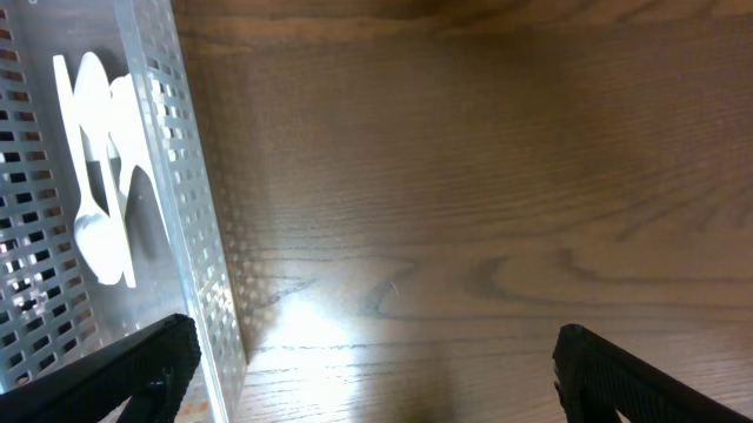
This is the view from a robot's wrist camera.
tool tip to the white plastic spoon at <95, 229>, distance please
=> 0.275 metres.
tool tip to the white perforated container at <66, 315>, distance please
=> 0.282 metres.
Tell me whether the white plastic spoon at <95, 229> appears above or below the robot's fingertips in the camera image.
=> Above.
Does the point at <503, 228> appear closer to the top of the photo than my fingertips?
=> Yes.
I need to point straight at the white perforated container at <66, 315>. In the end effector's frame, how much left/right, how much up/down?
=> Left by 0.219 metres, then down by 0.109 metres.
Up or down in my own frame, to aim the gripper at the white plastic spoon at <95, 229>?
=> Down.
